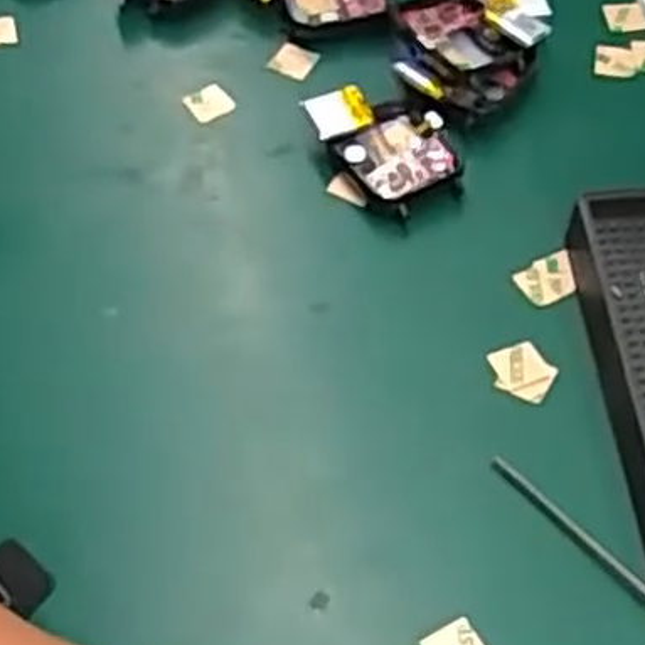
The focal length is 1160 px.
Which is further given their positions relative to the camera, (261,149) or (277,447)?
(261,149)

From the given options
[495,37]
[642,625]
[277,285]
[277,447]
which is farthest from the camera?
[495,37]

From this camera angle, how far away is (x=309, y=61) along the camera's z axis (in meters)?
0.450

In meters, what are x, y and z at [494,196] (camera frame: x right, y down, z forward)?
(0.061, -0.044, 0.410)

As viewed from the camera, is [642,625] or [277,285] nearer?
[642,625]

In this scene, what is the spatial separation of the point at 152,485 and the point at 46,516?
0.103 ft

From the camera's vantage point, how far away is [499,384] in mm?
363

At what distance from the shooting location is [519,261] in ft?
1.282

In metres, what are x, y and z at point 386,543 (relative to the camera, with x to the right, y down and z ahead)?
(0.018, 0.063, 0.330)

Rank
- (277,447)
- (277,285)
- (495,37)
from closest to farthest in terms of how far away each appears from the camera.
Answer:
(277,447), (277,285), (495,37)

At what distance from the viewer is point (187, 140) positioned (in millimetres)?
428

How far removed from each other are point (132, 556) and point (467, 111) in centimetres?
19.8

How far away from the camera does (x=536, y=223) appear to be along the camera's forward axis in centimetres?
39.9

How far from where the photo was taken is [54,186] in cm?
41.2

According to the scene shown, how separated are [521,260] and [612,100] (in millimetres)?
91

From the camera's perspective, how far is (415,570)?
12.76 inches

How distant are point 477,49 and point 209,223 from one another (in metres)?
0.123

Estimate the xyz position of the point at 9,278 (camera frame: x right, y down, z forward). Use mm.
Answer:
(-103, -14, 389)

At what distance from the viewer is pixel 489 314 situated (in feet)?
1.242

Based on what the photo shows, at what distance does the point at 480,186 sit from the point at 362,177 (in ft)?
0.138

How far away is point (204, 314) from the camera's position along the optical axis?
381mm

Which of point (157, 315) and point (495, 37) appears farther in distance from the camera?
point (495, 37)

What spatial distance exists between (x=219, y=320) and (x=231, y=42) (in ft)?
0.440
